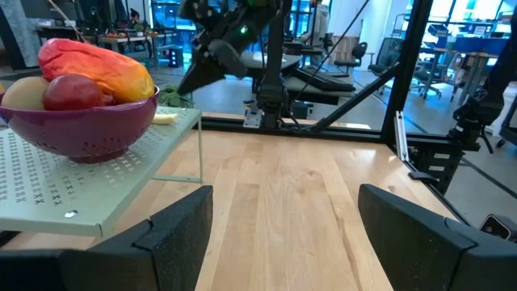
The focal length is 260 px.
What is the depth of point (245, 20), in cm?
37.7
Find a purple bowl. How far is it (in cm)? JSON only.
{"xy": [89, 134], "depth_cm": 23.2}
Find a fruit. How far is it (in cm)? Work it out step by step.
Pixel: (73, 92)
Opposite edges: (72, 74), (74, 109)
Size in pixels = sqrt((74 - 72)**2 + (109 - 74)**2) = 35 px
True size ~ 3.1 cm
Distance = focal length * true size / size in pixels = 260 * 3.1 / 35 = 23.0 cm
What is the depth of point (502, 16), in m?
4.201
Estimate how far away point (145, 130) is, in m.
0.287
